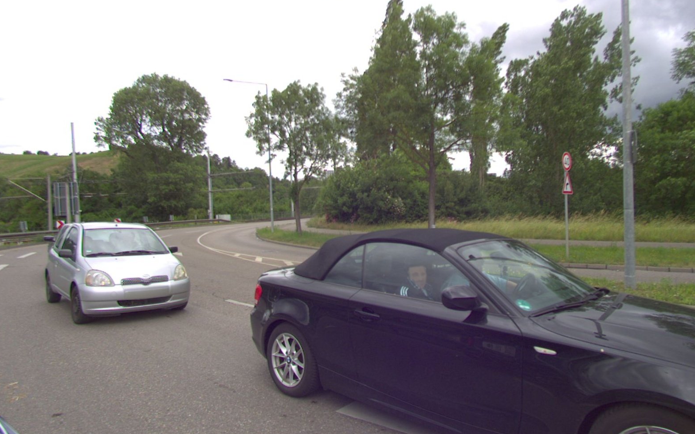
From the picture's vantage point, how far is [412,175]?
36.0 m

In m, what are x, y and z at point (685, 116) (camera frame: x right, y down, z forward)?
(26.64, -7.68, 34.31)

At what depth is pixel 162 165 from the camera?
7479 cm

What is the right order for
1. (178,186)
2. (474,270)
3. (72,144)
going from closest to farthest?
(474,270)
(72,144)
(178,186)

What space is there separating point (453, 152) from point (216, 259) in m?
12.9

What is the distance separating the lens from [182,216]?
76.1m

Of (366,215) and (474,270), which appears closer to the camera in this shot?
(474,270)

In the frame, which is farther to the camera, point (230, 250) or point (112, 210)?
point (112, 210)

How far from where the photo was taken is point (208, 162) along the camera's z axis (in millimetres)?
66386

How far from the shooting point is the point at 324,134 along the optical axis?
2704cm

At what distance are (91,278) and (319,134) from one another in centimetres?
2100

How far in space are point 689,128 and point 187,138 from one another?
226 feet

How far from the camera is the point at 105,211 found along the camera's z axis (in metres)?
75.5

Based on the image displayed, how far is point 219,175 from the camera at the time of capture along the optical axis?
64.8 m

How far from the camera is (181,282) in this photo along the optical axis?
734cm

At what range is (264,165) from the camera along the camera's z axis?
28512 mm

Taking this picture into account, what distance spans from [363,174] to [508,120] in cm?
1689

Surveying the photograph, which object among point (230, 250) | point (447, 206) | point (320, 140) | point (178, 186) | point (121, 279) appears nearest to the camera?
point (121, 279)

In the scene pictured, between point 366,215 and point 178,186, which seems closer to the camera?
point 366,215

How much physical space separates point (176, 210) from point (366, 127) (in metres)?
62.7

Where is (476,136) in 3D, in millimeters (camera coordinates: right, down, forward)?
(5365, -3246, 18282)

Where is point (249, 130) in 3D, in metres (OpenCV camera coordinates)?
(-5.95, -5.07, 26.95)

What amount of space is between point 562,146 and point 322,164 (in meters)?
22.9
